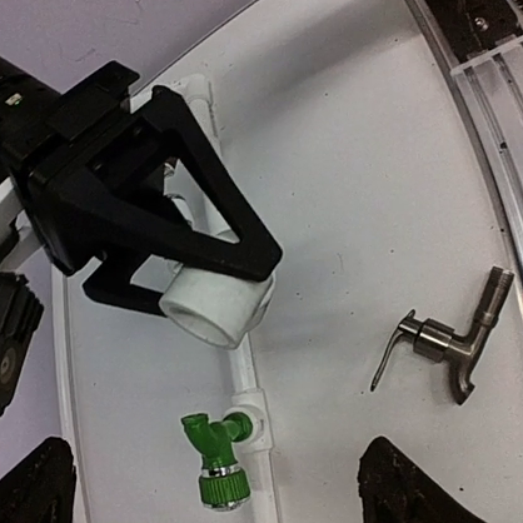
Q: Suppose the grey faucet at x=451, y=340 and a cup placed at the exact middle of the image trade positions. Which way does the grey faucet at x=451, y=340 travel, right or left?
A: Left
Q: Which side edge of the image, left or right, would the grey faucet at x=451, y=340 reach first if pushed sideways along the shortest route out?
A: Right
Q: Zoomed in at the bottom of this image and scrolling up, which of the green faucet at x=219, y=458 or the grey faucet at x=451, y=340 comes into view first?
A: The green faucet
